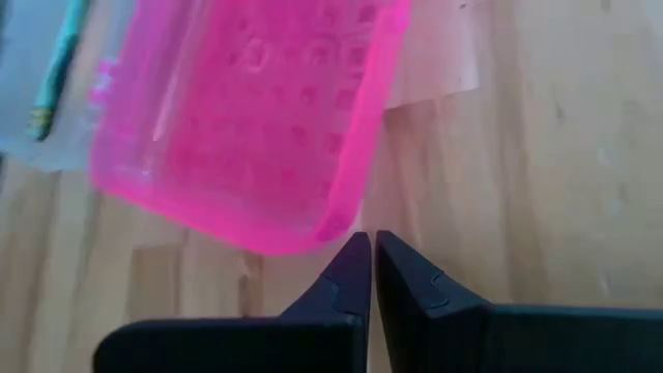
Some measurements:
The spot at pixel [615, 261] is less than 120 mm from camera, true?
yep
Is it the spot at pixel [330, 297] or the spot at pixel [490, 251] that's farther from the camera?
the spot at pixel [490, 251]
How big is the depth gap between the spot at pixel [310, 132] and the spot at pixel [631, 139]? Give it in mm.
37 mm
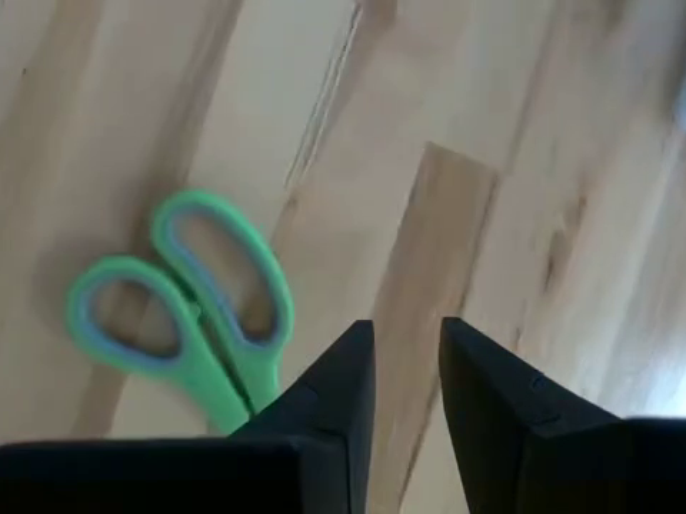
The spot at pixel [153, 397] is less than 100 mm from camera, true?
nope
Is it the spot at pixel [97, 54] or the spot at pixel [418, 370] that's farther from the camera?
the spot at pixel [418, 370]
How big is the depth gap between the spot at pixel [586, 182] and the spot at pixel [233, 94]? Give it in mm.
41 mm
